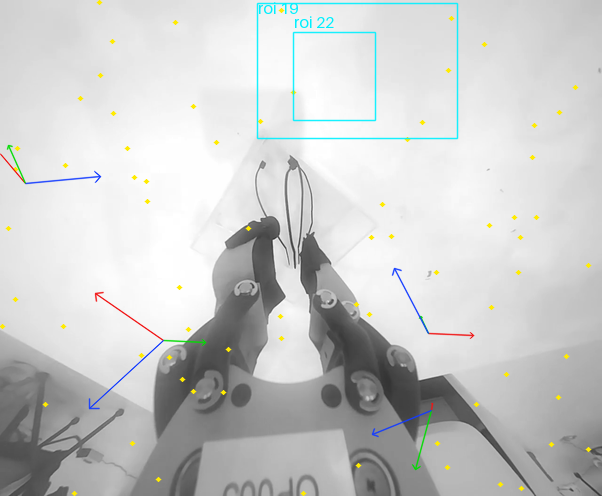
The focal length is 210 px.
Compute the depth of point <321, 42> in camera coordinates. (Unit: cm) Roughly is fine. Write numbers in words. Thirteen centimetres.
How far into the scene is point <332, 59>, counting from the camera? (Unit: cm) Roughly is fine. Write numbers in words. Thirteen centimetres.
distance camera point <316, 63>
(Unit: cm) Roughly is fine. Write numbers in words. Thirteen centimetres.
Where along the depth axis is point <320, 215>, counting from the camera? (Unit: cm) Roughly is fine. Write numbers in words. Eighteen centimetres.
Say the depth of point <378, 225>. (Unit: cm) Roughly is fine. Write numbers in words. Nineteen centimetres.
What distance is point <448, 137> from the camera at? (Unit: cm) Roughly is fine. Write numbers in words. Fifteen centimetres.
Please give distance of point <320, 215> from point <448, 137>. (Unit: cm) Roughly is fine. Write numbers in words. Eleven centimetres.
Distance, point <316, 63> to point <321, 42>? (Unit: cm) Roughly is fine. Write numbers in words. One centimetre.
